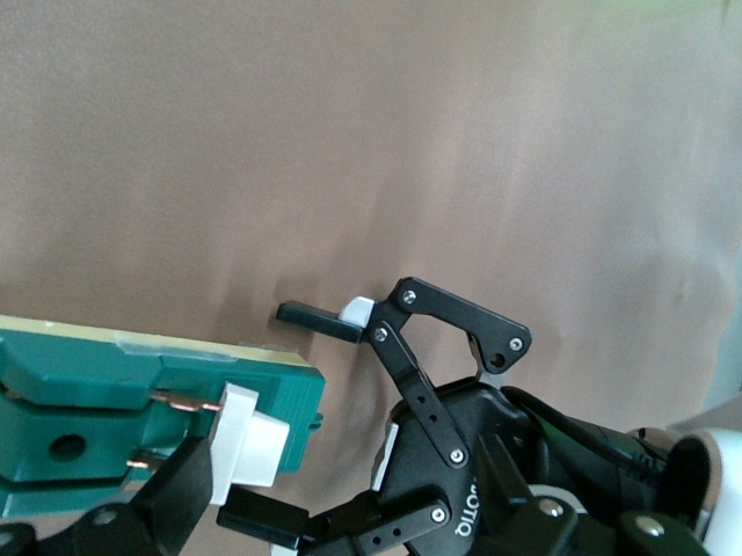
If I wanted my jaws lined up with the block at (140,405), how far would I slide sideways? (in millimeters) Should be 60 millimeters left.
